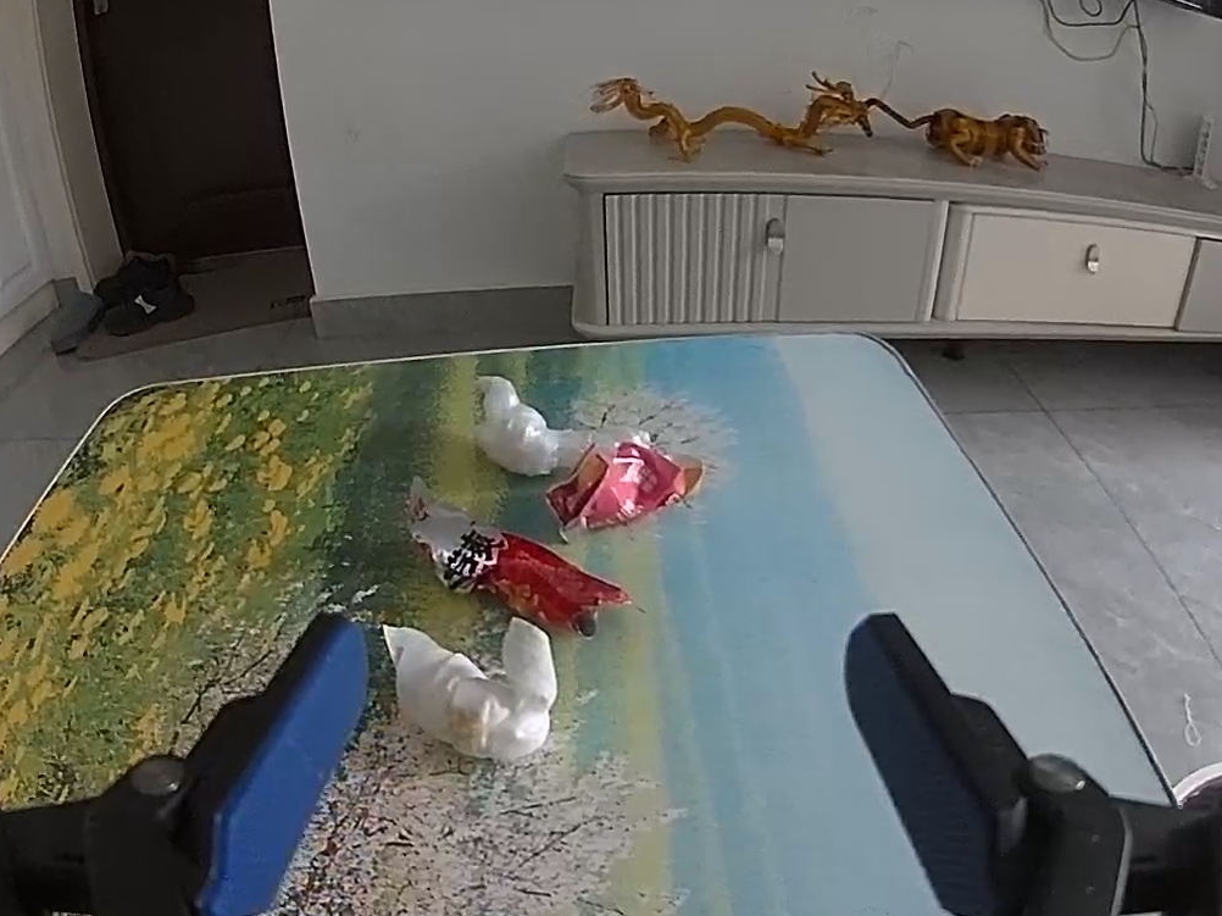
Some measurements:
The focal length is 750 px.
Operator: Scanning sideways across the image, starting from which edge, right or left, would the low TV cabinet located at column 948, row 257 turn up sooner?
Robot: right
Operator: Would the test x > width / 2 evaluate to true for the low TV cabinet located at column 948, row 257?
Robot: yes
